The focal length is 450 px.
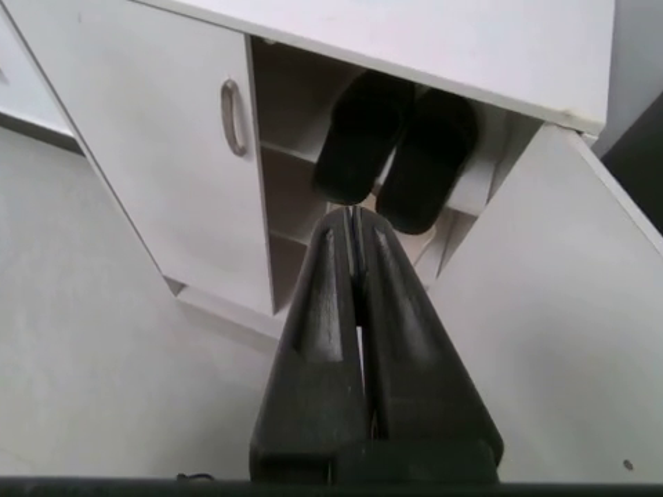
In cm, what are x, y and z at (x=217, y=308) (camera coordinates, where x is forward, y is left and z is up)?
(115.2, 29.1, -15.3)

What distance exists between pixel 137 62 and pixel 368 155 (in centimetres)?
29.8

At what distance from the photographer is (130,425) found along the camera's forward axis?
3.439 ft

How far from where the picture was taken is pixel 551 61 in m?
0.377

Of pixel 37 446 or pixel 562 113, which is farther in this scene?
pixel 37 446

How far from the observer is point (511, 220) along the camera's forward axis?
1.499 feet

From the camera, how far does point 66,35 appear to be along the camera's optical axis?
0.463 m

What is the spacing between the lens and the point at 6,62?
3.626 ft

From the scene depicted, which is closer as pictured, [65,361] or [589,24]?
[589,24]

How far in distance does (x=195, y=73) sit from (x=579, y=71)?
0.350 meters

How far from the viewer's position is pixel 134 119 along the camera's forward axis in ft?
1.807

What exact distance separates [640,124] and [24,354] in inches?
53.58

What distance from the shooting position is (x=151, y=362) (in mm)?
1116

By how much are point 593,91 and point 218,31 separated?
317 millimetres

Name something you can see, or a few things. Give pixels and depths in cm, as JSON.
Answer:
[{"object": "open door", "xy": [571, 332], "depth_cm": 42.1}, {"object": "black slippers", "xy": [398, 131], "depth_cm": 62.5}]

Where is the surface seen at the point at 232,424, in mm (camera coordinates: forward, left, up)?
(1071, 235, -419)

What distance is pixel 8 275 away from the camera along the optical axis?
1185 millimetres

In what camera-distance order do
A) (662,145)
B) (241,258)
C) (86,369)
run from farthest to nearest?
(86,369) > (241,258) > (662,145)
